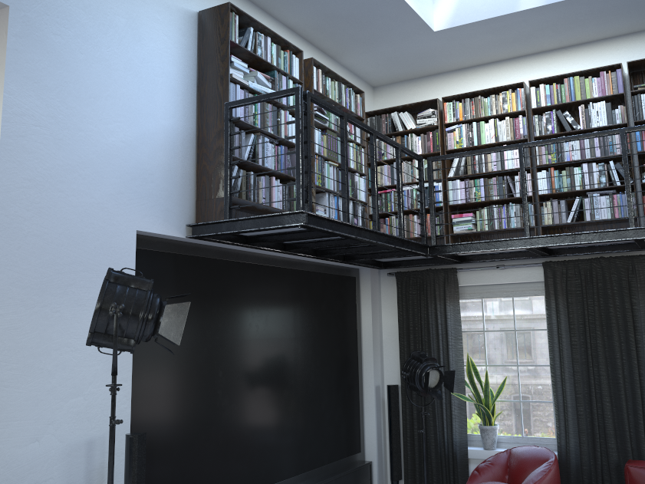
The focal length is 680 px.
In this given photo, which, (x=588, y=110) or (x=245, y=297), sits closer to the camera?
(x=245, y=297)

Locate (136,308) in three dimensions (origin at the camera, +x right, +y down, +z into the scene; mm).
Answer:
(-876, 312, 3242)

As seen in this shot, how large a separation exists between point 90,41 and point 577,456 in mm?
5298

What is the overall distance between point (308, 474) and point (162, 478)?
6.09 ft

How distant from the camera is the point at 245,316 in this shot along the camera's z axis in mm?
5446

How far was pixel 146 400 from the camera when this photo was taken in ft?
14.6

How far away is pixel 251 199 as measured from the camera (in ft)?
16.4

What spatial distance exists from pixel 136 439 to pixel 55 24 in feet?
7.88

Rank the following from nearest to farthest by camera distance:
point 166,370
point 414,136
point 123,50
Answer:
1. point 123,50
2. point 166,370
3. point 414,136

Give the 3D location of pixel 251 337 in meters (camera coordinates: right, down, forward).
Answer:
(-0.56, 0.76, 5.50)

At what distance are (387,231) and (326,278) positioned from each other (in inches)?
38.0

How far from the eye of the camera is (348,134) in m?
6.51

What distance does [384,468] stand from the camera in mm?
7133

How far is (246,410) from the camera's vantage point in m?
5.37

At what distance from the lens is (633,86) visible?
6.33 metres

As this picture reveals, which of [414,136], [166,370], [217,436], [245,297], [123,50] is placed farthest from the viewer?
[414,136]

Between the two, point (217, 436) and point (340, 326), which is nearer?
point (217, 436)

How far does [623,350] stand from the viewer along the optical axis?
609 centimetres

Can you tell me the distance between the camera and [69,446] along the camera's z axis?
149 inches

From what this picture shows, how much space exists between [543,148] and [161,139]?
3717mm

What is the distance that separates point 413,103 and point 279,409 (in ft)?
11.3

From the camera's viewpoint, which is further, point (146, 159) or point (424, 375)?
point (424, 375)

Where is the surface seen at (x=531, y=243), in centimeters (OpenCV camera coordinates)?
(178, 1, 577)
